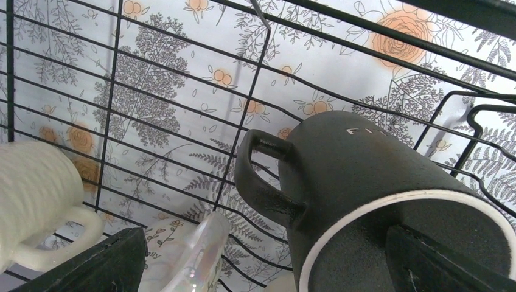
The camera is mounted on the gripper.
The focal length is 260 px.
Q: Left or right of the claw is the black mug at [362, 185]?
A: right
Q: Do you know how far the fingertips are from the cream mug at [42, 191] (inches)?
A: 8.5 in
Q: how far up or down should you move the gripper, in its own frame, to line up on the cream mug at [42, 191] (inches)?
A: down by 2.1 in
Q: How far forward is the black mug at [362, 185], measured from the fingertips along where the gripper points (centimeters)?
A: 0.7 cm
